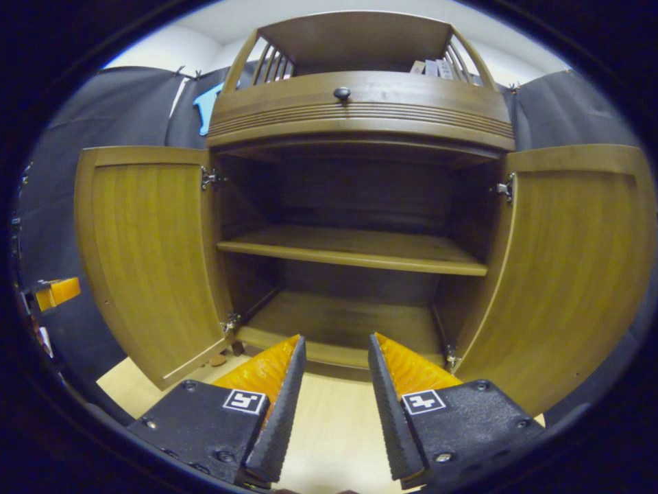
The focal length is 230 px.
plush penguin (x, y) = plush penguin not visible
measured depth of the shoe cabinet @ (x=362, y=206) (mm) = 657
